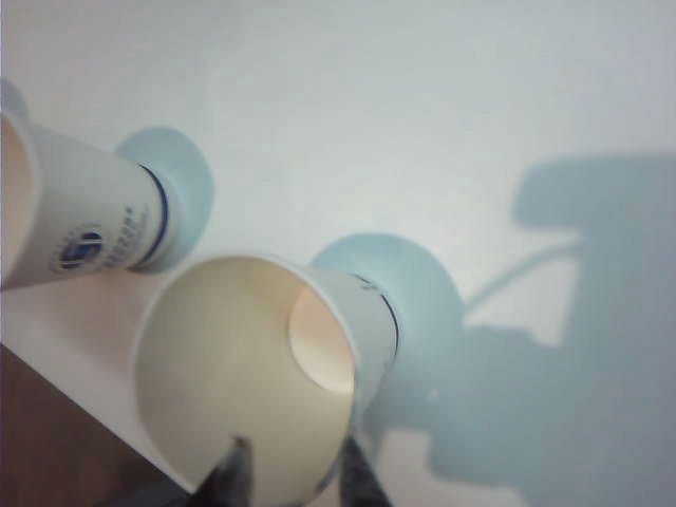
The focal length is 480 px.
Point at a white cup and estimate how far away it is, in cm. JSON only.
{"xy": [264, 349], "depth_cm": 20.2}
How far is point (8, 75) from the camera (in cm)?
29.9
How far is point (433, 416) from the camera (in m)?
0.199
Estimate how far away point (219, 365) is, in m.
0.174
